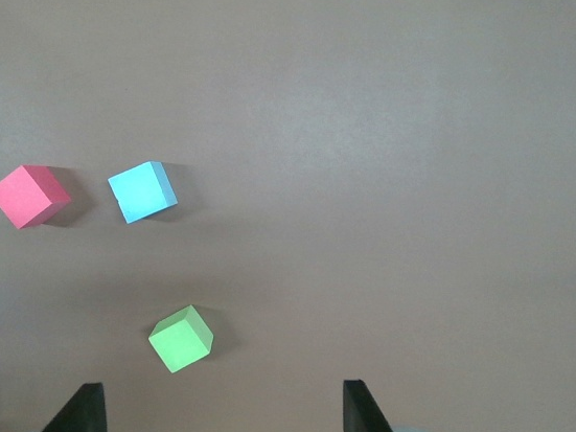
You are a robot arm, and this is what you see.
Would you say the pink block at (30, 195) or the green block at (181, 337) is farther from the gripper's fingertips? pink block
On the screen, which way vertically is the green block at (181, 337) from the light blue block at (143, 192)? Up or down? down
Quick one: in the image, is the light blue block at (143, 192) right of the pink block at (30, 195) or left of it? right
